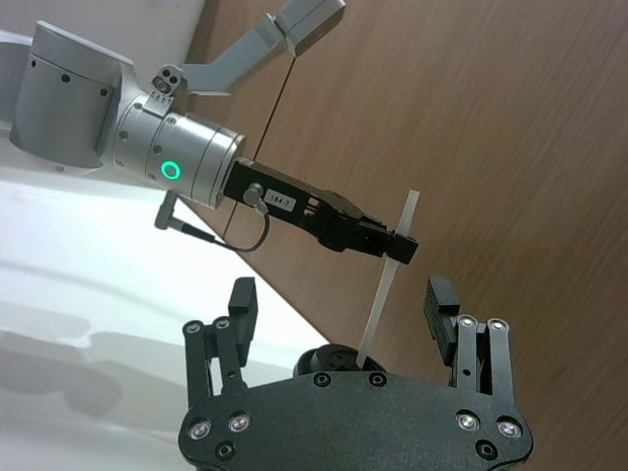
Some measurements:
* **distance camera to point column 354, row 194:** 27.6in
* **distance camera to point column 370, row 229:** 11.1in
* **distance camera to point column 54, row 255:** 23.2in
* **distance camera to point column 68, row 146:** 10.3in
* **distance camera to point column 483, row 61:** 22.0in
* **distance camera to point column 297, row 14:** 10.4in
